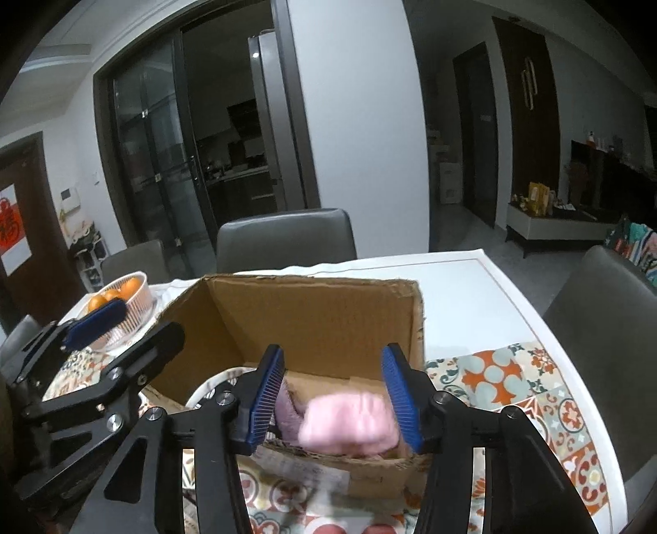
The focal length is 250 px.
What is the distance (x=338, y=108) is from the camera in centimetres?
103.1

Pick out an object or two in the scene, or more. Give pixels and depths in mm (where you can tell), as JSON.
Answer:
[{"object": "fluffy pink band", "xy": [349, 423]}, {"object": "patterned tablecloth", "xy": [534, 377], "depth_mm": 236}, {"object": "open cardboard box", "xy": [316, 311], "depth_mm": 241}]

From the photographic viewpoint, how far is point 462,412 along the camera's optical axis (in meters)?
0.067

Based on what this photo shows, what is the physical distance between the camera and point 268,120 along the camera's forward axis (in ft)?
4.153

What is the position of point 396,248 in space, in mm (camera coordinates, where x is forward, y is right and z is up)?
(1431, 369, 199)

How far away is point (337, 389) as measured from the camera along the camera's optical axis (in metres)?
0.283

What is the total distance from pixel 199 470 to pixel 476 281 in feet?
1.635

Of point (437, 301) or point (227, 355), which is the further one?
point (437, 301)

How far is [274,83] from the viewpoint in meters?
1.077

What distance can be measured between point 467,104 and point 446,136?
62.1 cm

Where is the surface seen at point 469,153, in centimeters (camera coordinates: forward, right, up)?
(258.0, 174.8, 164.7)

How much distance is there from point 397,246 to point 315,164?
646mm

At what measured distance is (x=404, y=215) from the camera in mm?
1316

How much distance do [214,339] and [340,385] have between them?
6.42 inches

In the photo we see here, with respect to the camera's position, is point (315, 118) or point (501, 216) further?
point (501, 216)

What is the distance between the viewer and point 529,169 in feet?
5.415

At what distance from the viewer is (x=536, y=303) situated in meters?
1.300

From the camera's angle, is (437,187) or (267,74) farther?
(437,187)
